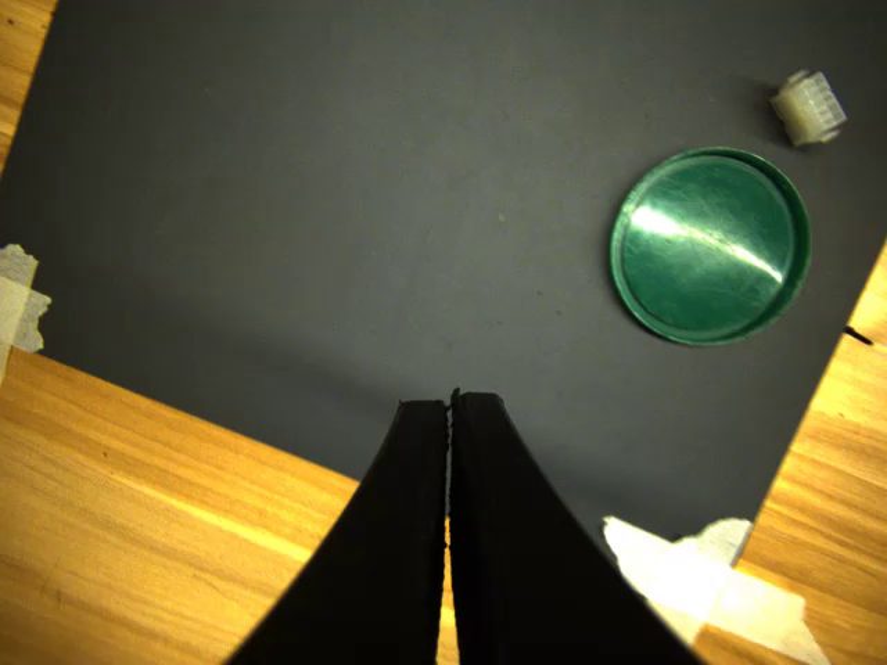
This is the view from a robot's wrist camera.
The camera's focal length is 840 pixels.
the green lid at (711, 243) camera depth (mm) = 354
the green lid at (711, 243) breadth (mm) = 79
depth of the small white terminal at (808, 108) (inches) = 12.9
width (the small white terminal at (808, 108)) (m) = 0.025
